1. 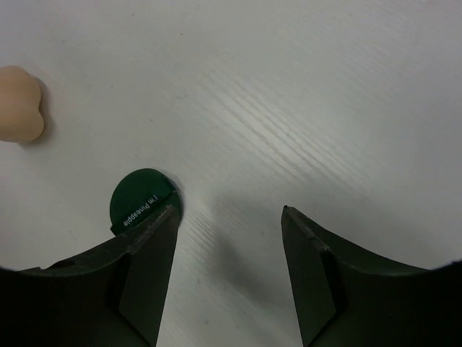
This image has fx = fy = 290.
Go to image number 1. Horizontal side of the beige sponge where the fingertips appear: right
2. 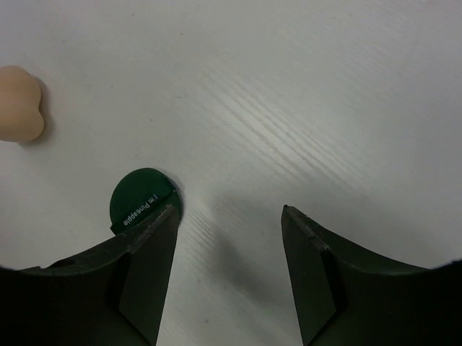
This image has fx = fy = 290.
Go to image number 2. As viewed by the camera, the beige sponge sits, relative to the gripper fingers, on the left.
